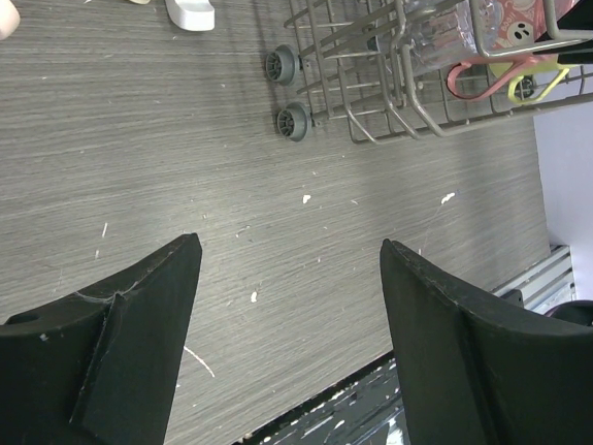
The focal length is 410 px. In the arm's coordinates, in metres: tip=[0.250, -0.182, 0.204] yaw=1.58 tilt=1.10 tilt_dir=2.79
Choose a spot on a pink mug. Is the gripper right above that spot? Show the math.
Pink mug: pixel (523, 26)
Where the gripper would land: (145, 241)
Gap right in the picture ≈ 0.297 m
Gap up in the picture ≈ 0.205 m
Picture right, in the arm's axes = (cos(yaw), sin(yaw)) = (cos(1.58), sin(1.58)) = (-0.009, 1.000)
Picture up, in the arm's axes = (-sin(yaw), cos(yaw)) = (-1.000, -0.009)
Move = gap right × picture right + gap up × picture up = 0.297 × (-0.009, 1.000) + 0.205 × (-1.000, -0.009) = (-0.208, 0.295) m
Target = tip + move = (0.250, -0.182) + (-0.208, 0.295) = (0.042, 0.113) m
Length of the move = √((-0.208)² + 0.295²) = 0.361 m
Lined up (within 0.02 m)? 0.361 ≥ 0.02, so no
